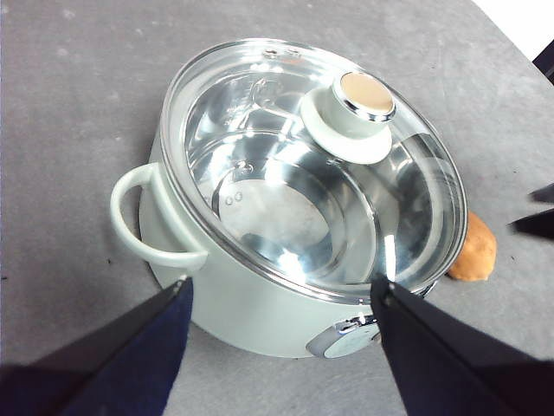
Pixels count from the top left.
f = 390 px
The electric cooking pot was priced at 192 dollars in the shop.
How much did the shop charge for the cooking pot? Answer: 192 dollars
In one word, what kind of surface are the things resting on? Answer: Table
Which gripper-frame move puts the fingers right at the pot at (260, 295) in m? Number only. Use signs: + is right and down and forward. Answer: -0.01, +0.06, +0.09
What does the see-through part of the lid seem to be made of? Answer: Clear glass
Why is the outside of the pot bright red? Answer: It isn't red; it's pale greenish-white.
